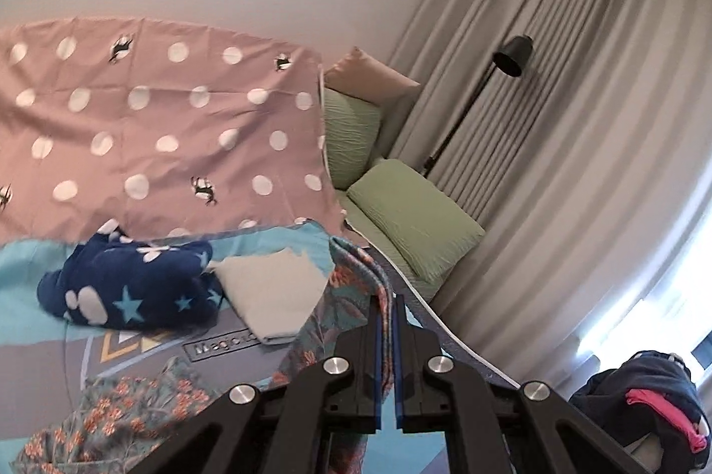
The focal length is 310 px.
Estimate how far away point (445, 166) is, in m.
1.334
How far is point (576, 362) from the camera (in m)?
1.076
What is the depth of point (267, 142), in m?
0.941
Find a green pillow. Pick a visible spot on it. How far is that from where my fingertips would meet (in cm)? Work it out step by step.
Where the fingertips would meet: at (388, 306), depth ≈ 13.1 cm
Green pillow: at (427, 227), depth ≈ 111.9 cm
Forward = object depth - fingertip depth = 111.9 - 13.1 = 98.8 cm
Right of the fingertips ≈ 14.1 cm
Down from the fingertips ≈ -3.2 cm
Distance = sqrt(forward^2 + right^2 + down^2) = sqrt(98.8^2 + 14.1^2 + (-3.2)^2) = 99.9 cm
